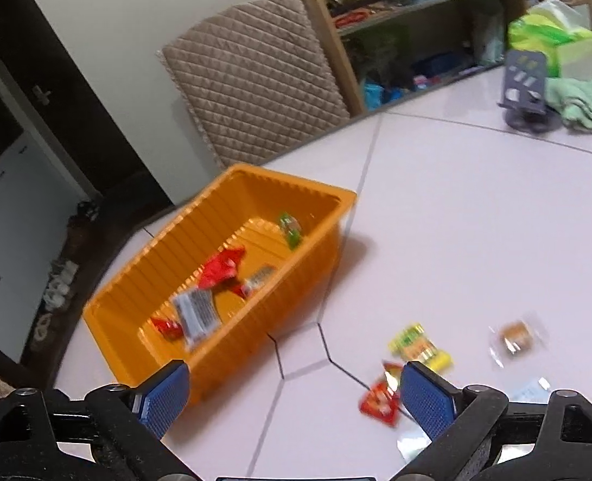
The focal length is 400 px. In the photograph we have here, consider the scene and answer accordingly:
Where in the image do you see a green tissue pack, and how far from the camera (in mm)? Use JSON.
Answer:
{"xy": [552, 38], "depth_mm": 441}

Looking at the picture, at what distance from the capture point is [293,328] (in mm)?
381

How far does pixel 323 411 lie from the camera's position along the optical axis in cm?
30.5

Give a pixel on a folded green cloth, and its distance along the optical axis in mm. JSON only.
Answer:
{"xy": [587, 103], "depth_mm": 386}

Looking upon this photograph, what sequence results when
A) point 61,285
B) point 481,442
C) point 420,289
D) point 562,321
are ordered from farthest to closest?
point 61,285 → point 420,289 → point 562,321 → point 481,442

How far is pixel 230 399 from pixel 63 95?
306.0cm

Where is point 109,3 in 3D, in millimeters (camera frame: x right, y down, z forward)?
(-611, -797, 1073)

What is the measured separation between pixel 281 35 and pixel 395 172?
0.768m

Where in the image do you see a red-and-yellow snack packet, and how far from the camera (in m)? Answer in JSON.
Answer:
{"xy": [380, 402], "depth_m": 0.278}

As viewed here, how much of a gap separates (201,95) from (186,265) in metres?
0.783

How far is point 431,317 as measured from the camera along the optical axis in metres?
0.327

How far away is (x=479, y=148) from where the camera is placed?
0.460m

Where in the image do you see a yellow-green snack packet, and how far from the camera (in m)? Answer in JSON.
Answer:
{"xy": [419, 347], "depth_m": 0.296}

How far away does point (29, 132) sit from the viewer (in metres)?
2.537

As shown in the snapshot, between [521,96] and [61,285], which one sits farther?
[61,285]

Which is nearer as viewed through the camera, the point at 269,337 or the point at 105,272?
the point at 269,337

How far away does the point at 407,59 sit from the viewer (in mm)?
1311

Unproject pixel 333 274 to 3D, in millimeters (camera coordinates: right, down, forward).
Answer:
(38, 35, 410)

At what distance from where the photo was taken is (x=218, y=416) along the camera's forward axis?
339 mm

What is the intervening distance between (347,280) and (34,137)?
3122mm

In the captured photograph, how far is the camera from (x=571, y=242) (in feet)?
1.028

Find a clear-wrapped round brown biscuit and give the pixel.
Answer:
(516, 337)
